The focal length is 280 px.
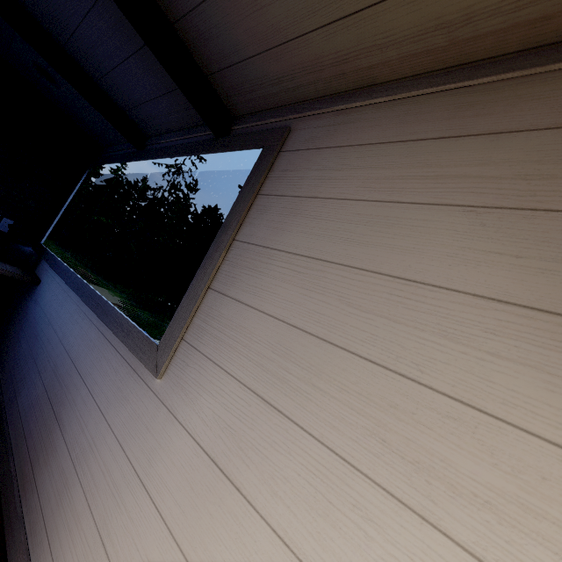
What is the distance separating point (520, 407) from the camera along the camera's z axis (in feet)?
1.64

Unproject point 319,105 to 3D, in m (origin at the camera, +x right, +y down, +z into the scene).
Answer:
(0.16, -0.72, 1.16)

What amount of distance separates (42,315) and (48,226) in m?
1.53

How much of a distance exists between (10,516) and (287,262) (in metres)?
1.64

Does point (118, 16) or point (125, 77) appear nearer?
point (118, 16)

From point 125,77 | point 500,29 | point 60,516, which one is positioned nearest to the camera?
point 500,29

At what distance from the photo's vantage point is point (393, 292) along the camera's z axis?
70 cm

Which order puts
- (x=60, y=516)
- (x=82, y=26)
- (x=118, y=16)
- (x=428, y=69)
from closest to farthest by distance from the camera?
(x=428, y=69) → (x=60, y=516) → (x=118, y=16) → (x=82, y=26)

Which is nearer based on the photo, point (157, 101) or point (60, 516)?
point (60, 516)

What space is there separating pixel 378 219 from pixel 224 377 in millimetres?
675

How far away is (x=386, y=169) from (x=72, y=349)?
1.80 m

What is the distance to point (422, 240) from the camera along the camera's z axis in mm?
716

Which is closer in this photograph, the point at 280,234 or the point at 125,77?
the point at 280,234

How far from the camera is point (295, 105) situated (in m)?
1.26

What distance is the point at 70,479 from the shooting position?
1122 mm

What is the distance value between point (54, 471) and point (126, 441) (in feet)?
1.62

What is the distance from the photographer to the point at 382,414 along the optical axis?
613mm

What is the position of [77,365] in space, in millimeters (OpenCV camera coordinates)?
(-1057, 441, 1461)

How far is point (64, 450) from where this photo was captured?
1.23 meters

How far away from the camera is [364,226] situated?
2.71 ft

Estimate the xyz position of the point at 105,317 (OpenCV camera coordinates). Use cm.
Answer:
(-91, 19, 146)

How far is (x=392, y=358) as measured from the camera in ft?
2.12

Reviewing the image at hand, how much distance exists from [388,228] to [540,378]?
455 millimetres
